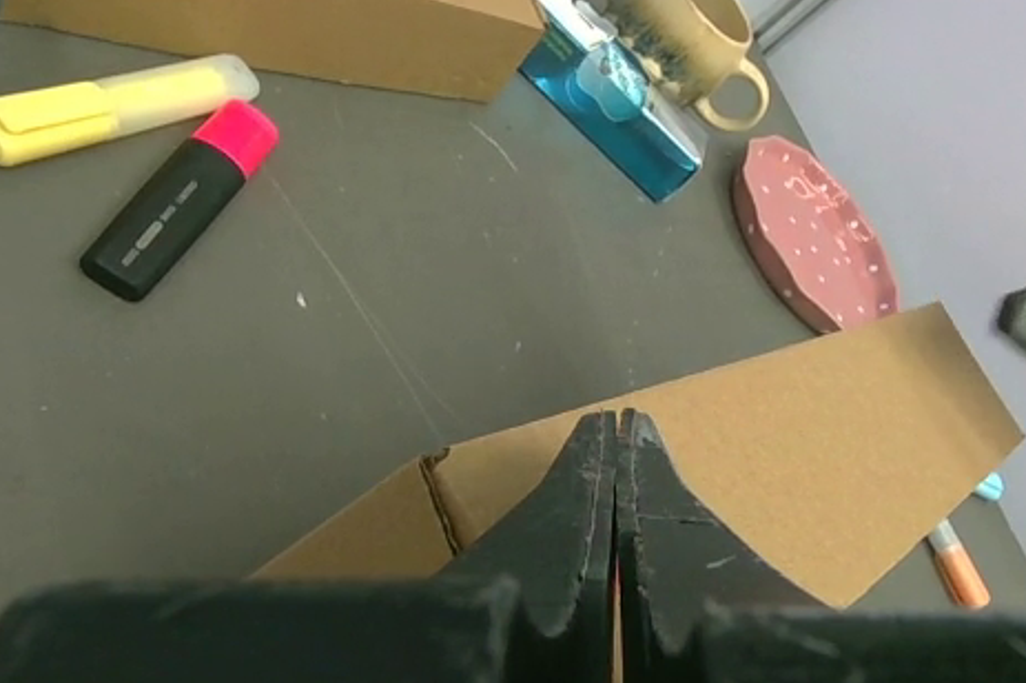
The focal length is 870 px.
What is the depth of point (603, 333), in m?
0.486
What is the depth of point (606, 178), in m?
0.565
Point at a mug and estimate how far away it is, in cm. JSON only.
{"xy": [674, 12], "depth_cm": 57.1}
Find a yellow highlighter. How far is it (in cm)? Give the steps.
Position in the image: (25, 127)
Edges: (104, 77), (119, 136)
Apparent size = sqrt((119 - 104)**2 + (136 - 77)**2) = 61 px
Real size ~ 2.2 cm
Distance from the camera = focal length * real size / apparent size = 870 * 2.2 / 61 = 31.4 cm
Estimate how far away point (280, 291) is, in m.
0.356
